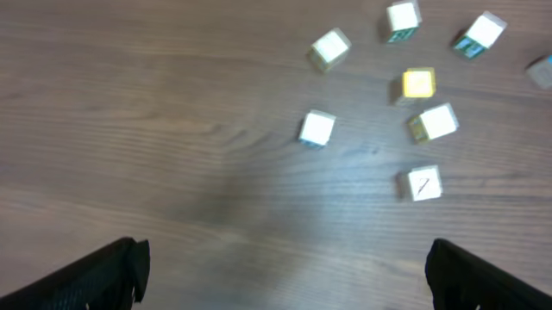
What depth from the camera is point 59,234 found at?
33.5 cm

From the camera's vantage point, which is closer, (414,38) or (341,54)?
(341,54)

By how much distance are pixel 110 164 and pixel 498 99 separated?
0.48m

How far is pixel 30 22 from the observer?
0.37m

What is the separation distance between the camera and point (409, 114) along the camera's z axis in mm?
337

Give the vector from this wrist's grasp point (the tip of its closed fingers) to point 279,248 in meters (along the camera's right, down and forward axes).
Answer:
(0.004, 0.073, 0.227)

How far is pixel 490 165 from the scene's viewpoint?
325 millimetres

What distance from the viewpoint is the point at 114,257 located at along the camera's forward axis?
0.08 meters

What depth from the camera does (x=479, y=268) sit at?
0.225 ft

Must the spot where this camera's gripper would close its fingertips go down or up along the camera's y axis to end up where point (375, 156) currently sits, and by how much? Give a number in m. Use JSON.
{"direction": "up", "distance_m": 0.034}

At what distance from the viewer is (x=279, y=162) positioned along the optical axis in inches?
13.22

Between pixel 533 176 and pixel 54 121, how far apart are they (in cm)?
58.6

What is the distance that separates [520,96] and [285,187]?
30.4 cm

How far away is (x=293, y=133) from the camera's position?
1.115 feet

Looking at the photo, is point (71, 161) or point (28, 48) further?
point (28, 48)

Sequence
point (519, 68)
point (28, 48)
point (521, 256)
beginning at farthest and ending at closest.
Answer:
point (28, 48) > point (519, 68) > point (521, 256)

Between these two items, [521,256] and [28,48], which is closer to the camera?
[521,256]

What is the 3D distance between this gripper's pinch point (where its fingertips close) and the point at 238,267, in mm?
249

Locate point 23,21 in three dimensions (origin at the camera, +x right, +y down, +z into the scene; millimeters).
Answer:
(-342, -181, 374)

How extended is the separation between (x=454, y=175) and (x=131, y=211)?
1.262 ft

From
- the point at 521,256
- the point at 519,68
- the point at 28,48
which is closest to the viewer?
the point at 521,256

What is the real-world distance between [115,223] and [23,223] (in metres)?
0.12

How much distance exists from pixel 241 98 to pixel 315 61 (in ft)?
0.33

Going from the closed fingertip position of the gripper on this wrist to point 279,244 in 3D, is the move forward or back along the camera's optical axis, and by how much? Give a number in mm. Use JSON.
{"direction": "forward", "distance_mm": 228}

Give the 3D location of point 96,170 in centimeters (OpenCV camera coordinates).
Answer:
(-22.4, 1.7, 34.4)

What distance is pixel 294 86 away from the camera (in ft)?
1.14

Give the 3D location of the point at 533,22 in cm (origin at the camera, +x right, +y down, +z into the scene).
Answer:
(31.8, -16.6, 34.5)
